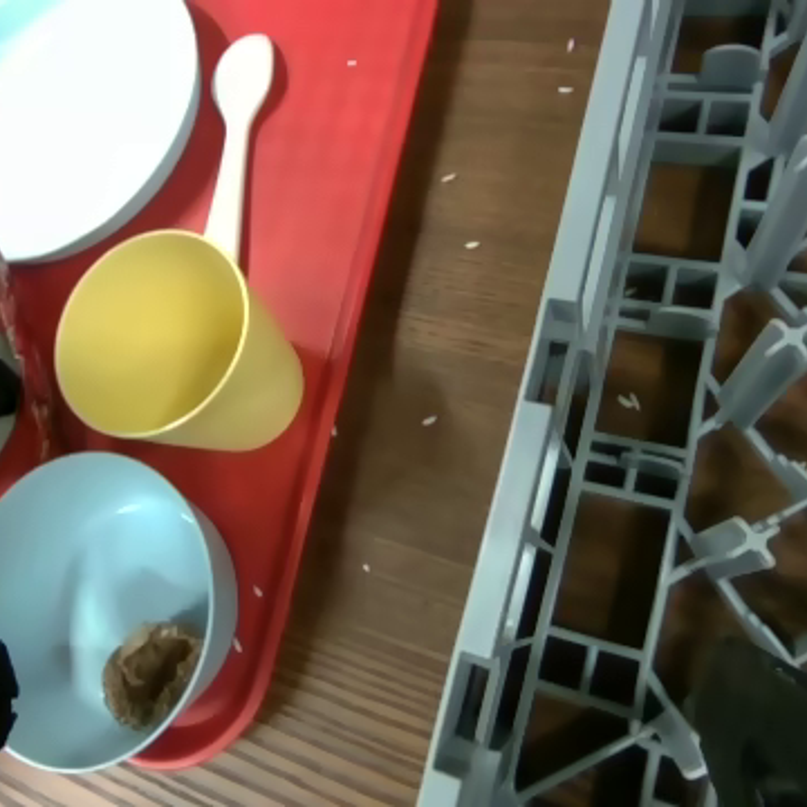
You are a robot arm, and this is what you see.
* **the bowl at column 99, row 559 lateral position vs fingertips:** 113 millimetres left
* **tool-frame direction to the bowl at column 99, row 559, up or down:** down
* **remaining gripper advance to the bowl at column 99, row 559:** 193 millimetres
